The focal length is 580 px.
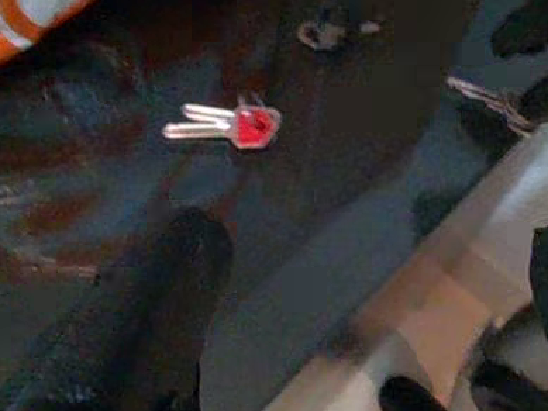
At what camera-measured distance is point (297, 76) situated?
0.306 metres

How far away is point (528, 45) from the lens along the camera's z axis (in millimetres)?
286

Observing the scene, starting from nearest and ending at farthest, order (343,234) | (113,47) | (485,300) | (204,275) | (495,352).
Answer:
(204,275), (343,234), (113,47), (495,352), (485,300)

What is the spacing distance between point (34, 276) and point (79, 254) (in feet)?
0.065

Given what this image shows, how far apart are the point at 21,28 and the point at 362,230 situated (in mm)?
187

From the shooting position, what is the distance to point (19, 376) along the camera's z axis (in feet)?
0.208

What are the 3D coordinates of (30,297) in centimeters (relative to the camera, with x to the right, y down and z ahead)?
(-10.1, 3.9, 24.5)

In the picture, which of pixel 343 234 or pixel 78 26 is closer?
pixel 343 234

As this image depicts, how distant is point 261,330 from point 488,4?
249 millimetres

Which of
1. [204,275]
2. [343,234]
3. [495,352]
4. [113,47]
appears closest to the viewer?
[204,275]

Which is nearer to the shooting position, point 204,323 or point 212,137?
point 204,323

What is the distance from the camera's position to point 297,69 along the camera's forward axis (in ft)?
1.013

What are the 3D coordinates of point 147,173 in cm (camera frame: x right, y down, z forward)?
(-6.0, -1.5, 27.4)

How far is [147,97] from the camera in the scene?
11.54 inches

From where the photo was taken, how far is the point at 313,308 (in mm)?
250

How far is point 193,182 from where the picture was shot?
27.2cm

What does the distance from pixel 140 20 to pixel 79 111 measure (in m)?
0.066

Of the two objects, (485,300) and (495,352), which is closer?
(495,352)

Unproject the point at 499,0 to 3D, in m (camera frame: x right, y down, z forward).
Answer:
(0.143, -0.131, 0.348)

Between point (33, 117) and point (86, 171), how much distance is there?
0.041 metres

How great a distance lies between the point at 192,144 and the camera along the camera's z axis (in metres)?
0.281

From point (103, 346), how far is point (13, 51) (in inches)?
10.14

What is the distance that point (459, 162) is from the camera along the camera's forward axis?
0.287m
